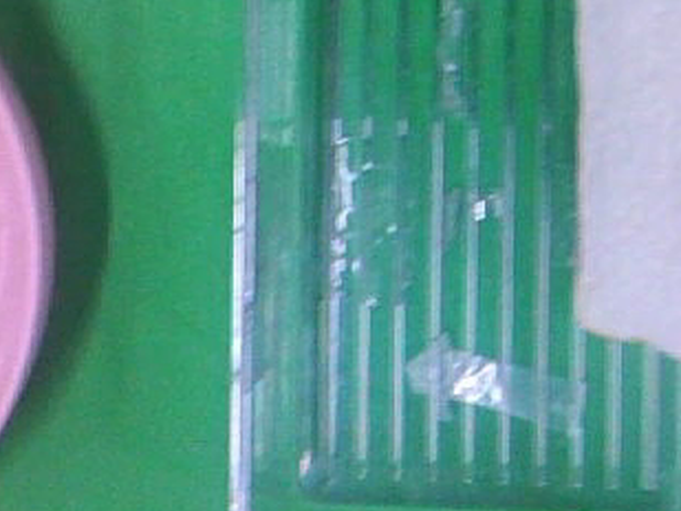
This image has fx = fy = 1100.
[request] how far the surface at (179,329) from the surface at (219,227)
Answer in m. Answer in a sentence.
[reply] Measured in 3D, the distance from the surface at (179,329) to the surface at (219,227) is 0.035 metres.
[request] Distance of the surface at (192,435) from the lens, in m? Answer in a sentence.
[reply] From the viewpoint of this photo, the surface at (192,435) is 0.362 metres away.
[request] From this vantage point, how far off is the surface at (219,227), in m? Answer in a sentence.
[reply] Looking through the camera, the surface at (219,227) is about 0.349 metres away.
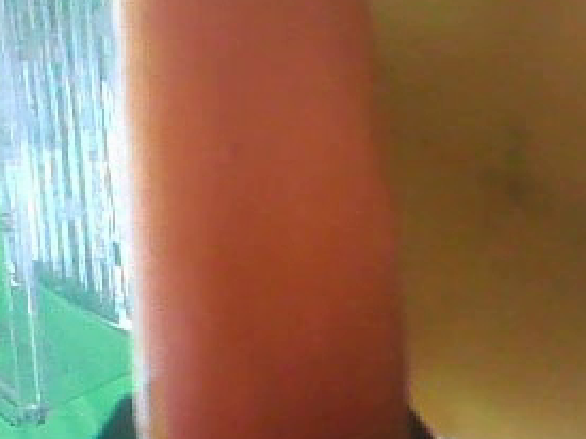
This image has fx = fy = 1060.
[request] how far the surface at (580,267) from the surface at (26,67)
Answer in m. Answer in a sentence.
[reply] Measured in 3D, the distance from the surface at (580,267) to the surface at (26,67) is 0.259 metres.
[request] Distance of the surface at (580,267) from the lens, in m? Answer in a sentence.
[reply] From the viewpoint of this photo, the surface at (580,267) is 0.148 metres away.
[request] From this vantage point, how far off is the surface at (382,361), in m? Answer in a sentence.
[reply] Looking through the camera, the surface at (382,361) is about 0.079 metres away.
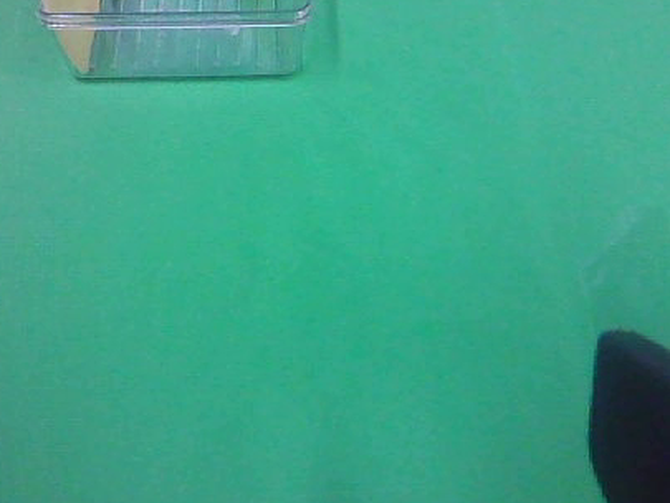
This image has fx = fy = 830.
[request] how far the surface at (248,98) from the surface at (541,343)
Answer in m. Answer in a sentence.
[reply] Measured in 3D, the distance from the surface at (248,98) to the surface at (541,343) is 0.185 metres.
[request] Distance of the surface at (480,177) from the lens, in m? Answer in a sentence.
[reply] From the viewpoint of this photo, the surface at (480,177) is 0.403 metres away.
[request] From this vantage point, how far off is the surface at (136,308), in m? Answer in a sentence.
[reply] Looking through the camera, the surface at (136,308) is about 0.359 metres away.
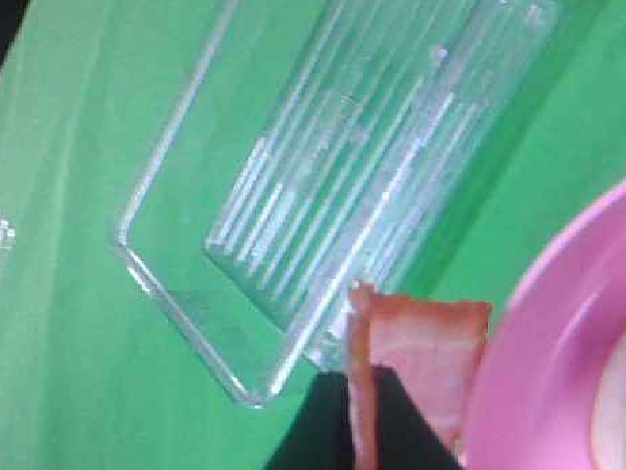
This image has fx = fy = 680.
[request] how far the surface at (491,77) from the surface at (73,100)
Answer in m. Answer in a sentence.
[reply] Measured in 3D, the distance from the surface at (491,77) to the surface at (73,100) is 0.316 metres.
[request] Distance of the surface at (552,14) from the lens, in m? Answer in a sentence.
[reply] From the viewpoint of this photo, the surface at (552,14) is 0.241 metres away.
[request] From this vantage point, how far off is the surface at (481,235), in m? Answer in a sentence.
[reply] Looking through the camera, the surface at (481,235) is about 0.245 metres away.
